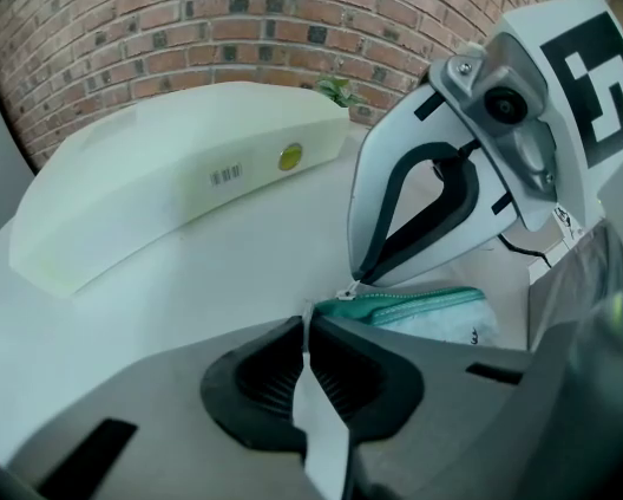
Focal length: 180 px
How far off is the barcode label at [225, 174] from whoever took this picture? Roughly is fine. 12 centimetres
Measure the straight-line distance from pixel [387, 119] to the barcode label at [225, 174]. Roughly is fine. 11 centimetres
Could you figure out which of pixel [250, 312] and pixel [255, 99] is farther away? pixel [255, 99]
What's the as-the-crow-flies distance from the cream flat box at [146, 208] to pixel [412, 203]? Roughly is fine. 26 centimetres
how about the cream flat box at [146, 208], is it farther than 20 centimetres from the camera
(Y/N) N
How much distance separates the camera from pixel [412, 203]? Roughly is fine. 20 centimetres
